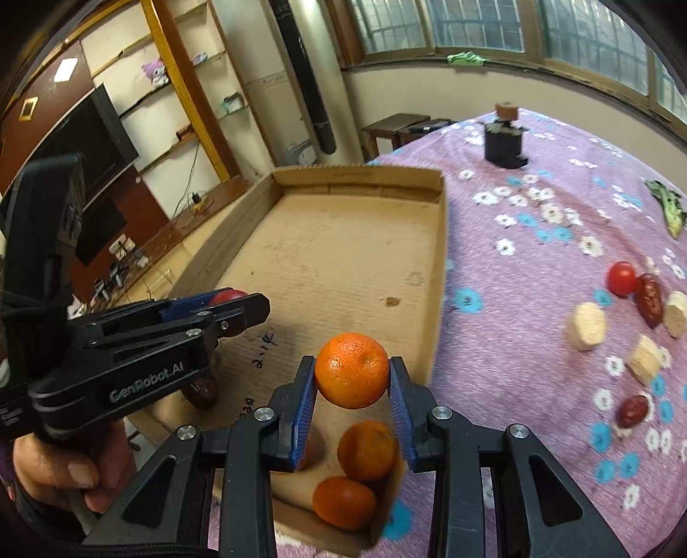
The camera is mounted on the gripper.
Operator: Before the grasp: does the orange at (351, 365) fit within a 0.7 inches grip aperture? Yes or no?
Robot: no
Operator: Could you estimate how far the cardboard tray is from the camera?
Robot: 9.3 inches
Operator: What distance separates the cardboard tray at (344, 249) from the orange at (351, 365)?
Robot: 5.8 inches
